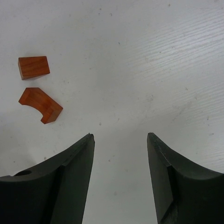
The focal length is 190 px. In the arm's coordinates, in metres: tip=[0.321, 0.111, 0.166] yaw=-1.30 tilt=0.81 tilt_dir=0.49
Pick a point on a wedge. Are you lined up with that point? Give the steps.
Wedge: at (34, 67)
Where the gripper would land if it went straight down: (144, 117)
Gap right in the image ~ -0.176 m
Gap up in the image ~ 0.081 m
Image right, in the arm's axes = (cos(yaw), sin(yaw)) = (cos(-1.30), sin(-1.30)) = (0.267, -0.964)
Image up, in the arm's axes = (-sin(yaw), cos(yaw)) = (0.964, 0.267)
Move = gap right * image right + gap up * image up = -0.176 * (0.267, -0.964) + 0.081 * (0.964, 0.267) = (0.031, 0.191) m
Target = tip + move = (0.321, 0.111) + (0.031, 0.191) = (0.352, 0.302) m
Length of the move = sqrt(0.031**2 + 0.191**2) = 0.193 m
Lined up (within 0.02 m)? 0.193 >= 0.02, so no
